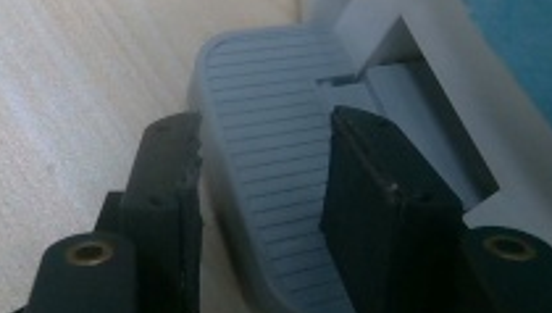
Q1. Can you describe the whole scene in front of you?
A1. My two dark gripper fingers are close to a grey plastic part with rounded corners and a ridged top. It joins a larger pale grey frame with an angular opening. A light surface is on the left, and a patch of blue shows in the upper right corner.

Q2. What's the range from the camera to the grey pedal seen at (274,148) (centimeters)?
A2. 11.9cm

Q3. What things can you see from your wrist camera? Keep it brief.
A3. Dark gripper fingers, a ridged grey plastic part, a pale surface, a blue area

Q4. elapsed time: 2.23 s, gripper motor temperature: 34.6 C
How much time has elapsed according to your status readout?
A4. The elapsed time is 2.23 s.

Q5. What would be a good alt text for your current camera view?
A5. A robot gripper's dark fingers hover around a ridged grey plastic part attached to a pale frame.

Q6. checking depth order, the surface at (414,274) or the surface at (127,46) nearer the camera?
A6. The surface at (414,274)

